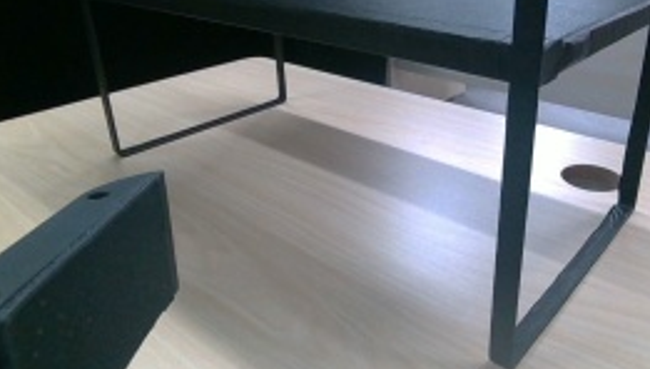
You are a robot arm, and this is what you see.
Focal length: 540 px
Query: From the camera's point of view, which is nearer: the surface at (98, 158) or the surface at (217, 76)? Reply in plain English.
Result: The surface at (98, 158), by the look of it.
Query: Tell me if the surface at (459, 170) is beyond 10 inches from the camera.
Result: Yes.
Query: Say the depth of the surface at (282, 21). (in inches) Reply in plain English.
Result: The surface at (282, 21) sits about 8 inches away.
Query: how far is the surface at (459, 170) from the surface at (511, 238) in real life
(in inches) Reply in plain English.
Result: About 7 inches.
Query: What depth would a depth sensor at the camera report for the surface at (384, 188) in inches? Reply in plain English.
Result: 13 inches or so.
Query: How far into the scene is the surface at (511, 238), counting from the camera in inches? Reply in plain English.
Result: About 6 inches from the camera.
